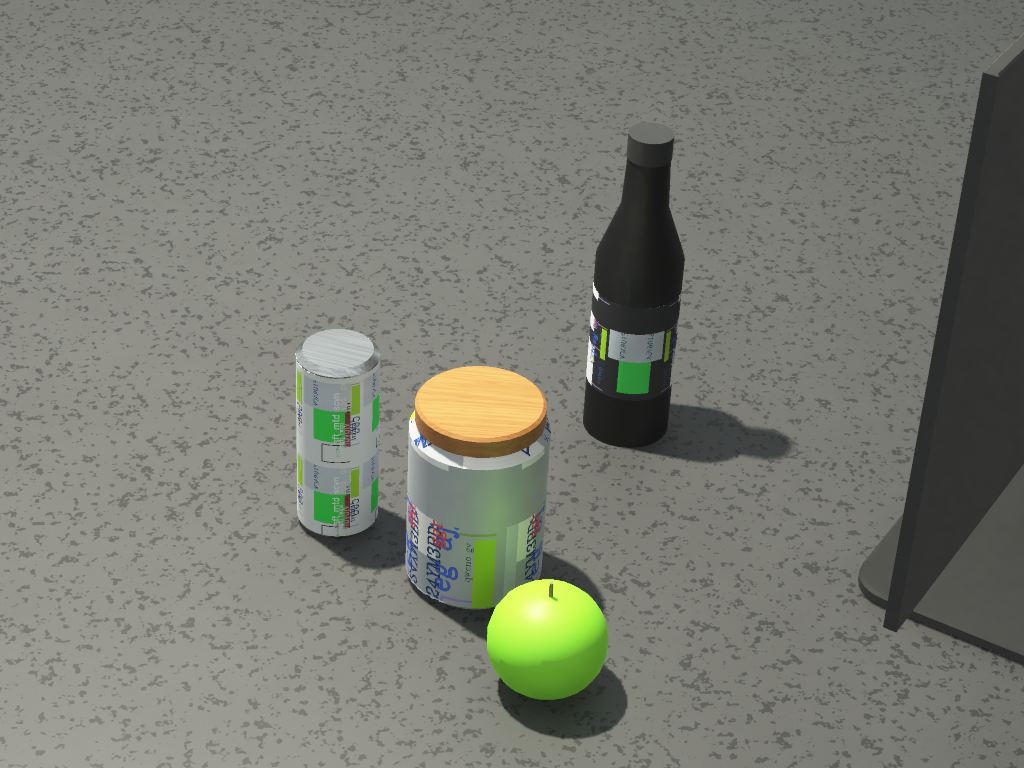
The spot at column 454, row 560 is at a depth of 1.4 metres.
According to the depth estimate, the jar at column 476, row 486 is 1.4 metres from the camera.
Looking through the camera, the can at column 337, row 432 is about 1.4 metres away.
